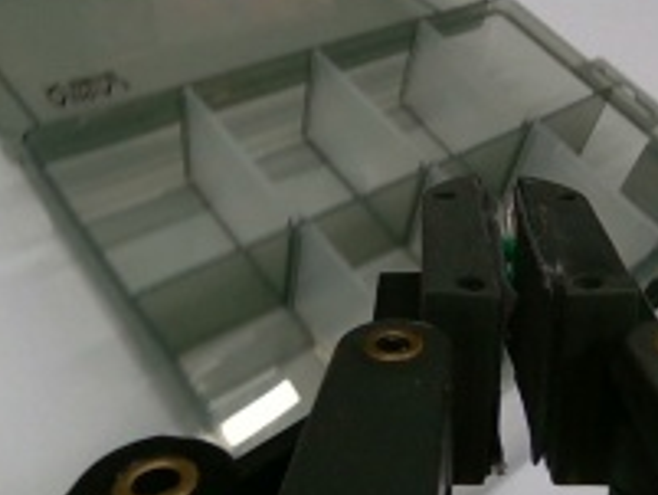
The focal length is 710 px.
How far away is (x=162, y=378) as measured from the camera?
21.3 centimetres

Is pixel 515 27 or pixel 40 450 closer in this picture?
pixel 40 450

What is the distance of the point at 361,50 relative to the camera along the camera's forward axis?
27.0cm

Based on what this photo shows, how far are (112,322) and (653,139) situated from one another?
0.20m

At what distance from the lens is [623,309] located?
0.07 meters

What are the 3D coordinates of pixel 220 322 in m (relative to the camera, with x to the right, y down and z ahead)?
(-0.031, 0.022, 0.219)

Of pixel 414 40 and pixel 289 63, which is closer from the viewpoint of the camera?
pixel 289 63

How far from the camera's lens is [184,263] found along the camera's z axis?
240mm

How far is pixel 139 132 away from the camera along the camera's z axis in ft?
0.79

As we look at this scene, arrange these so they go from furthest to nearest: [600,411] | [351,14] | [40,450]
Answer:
[351,14] > [40,450] > [600,411]

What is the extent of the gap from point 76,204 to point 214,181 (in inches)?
1.82

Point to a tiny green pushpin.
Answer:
[509,240]

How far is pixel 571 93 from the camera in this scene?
0.913 ft

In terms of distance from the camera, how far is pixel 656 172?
0.26 m

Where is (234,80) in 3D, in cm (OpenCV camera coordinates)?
(-3.0, -5.5, 24.3)

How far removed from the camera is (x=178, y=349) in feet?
0.70

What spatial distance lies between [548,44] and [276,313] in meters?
0.16

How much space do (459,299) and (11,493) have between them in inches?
6.11
